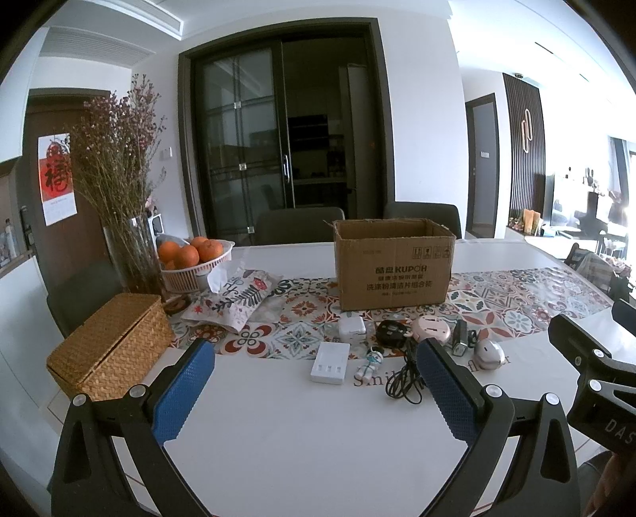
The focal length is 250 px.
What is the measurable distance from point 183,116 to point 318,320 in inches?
74.64

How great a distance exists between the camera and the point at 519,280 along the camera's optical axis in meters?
0.519

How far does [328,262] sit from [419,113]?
54.69 inches

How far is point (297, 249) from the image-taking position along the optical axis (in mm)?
857

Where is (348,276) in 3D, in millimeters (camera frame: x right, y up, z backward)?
(61, -11, -449)

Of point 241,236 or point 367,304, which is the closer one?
point 367,304

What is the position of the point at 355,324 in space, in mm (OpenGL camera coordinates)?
(68, -91, -404)

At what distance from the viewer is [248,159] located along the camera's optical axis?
1.663m

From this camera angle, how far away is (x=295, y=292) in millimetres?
581

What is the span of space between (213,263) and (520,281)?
85.9cm

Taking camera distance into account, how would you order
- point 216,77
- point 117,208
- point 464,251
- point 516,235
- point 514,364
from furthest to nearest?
1. point 516,235
2. point 216,77
3. point 464,251
4. point 117,208
5. point 514,364

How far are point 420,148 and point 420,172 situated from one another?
17.0cm

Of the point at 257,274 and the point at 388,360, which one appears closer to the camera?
the point at 388,360

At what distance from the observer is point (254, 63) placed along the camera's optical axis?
1321mm

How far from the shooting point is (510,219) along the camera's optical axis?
2.205 m

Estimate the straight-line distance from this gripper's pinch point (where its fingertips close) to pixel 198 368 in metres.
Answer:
0.064

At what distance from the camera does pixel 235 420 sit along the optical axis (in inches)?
10.64

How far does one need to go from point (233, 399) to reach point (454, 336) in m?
0.366

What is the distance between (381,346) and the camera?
0.385m

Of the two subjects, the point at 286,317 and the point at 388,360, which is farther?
the point at 286,317

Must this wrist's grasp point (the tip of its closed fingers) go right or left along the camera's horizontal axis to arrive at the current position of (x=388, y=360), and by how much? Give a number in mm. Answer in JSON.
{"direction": "right", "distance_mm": 114}

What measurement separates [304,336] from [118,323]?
1.124 feet

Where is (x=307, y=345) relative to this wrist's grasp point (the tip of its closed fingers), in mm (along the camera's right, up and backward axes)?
(-14, -93, -275)

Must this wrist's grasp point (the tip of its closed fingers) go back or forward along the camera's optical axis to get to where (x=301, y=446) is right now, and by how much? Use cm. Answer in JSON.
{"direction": "forward", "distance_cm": 10.4}

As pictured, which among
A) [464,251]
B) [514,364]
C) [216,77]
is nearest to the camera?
[514,364]

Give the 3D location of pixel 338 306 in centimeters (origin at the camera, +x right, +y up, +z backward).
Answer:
(4.8, -7.5, -51.1)

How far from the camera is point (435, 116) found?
51.59 inches
